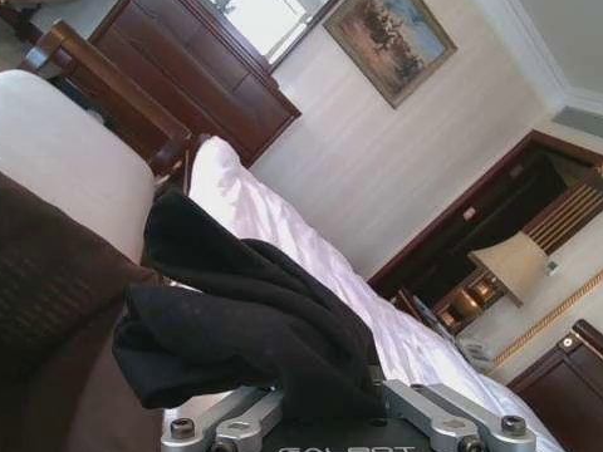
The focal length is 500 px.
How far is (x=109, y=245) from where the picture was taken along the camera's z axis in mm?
485

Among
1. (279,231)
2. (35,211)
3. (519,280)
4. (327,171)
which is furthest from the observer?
(327,171)

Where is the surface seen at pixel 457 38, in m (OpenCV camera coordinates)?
(1.102, -1.321, 3.574)

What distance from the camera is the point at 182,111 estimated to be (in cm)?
293.9

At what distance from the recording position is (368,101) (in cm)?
362.9

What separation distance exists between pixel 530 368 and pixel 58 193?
245.8 centimetres

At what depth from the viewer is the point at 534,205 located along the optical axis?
3.79m

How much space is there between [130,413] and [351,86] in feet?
11.26

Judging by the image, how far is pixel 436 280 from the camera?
4.01 meters

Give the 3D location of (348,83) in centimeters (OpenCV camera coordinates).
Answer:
(33.0, -99.7, 355.3)

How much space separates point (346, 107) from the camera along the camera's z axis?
361.8 cm

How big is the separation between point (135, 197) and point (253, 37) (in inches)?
92.19

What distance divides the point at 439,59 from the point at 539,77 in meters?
0.83

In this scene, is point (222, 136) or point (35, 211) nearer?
point (35, 211)

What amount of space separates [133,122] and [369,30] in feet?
5.67

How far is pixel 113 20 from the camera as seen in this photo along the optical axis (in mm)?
2699

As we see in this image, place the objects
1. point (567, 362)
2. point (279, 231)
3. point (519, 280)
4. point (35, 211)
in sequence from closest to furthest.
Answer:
point (35, 211) < point (279, 231) < point (567, 362) < point (519, 280)

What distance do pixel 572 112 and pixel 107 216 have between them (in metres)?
3.70

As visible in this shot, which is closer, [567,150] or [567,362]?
[567,362]

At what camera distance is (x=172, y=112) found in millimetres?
2934

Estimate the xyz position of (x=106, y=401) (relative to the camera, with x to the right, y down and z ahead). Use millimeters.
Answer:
(-153, 137, 378)

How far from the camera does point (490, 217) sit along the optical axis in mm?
4019
